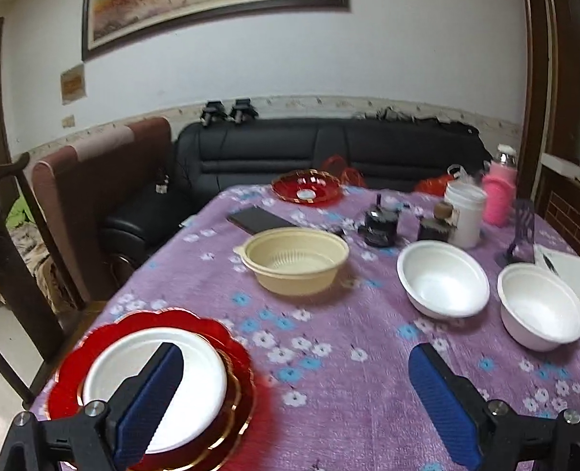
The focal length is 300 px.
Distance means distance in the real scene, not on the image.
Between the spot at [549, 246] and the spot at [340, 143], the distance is 116.6 centimeters.
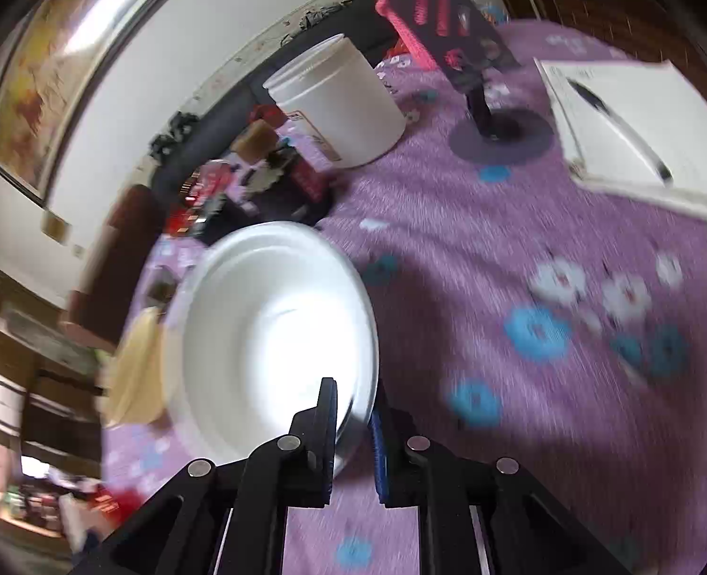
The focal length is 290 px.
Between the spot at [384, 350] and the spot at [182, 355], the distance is 13.0 centimeters.
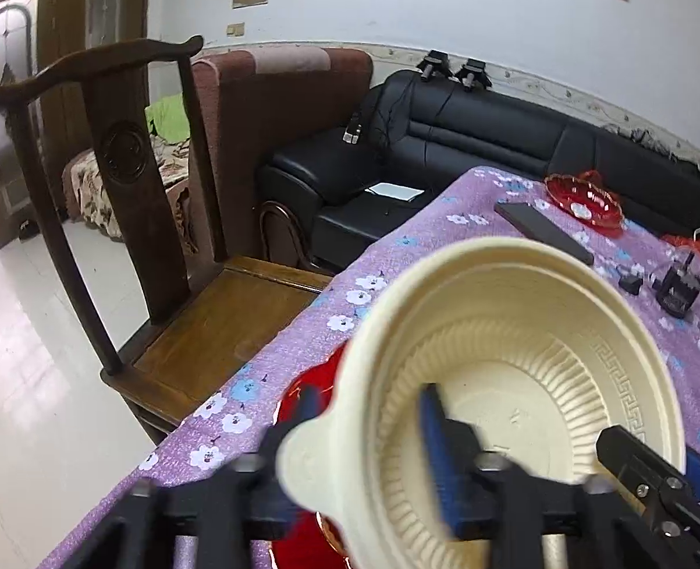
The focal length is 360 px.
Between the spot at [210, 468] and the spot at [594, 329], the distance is 21.5 centimeters.
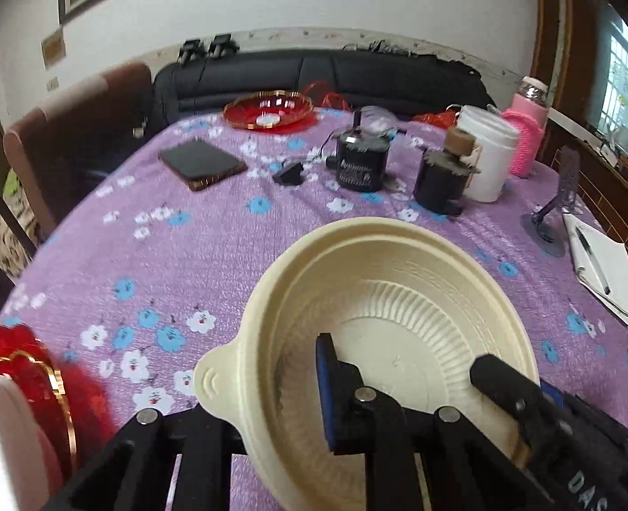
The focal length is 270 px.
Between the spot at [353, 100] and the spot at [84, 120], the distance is 129.3 centimeters.
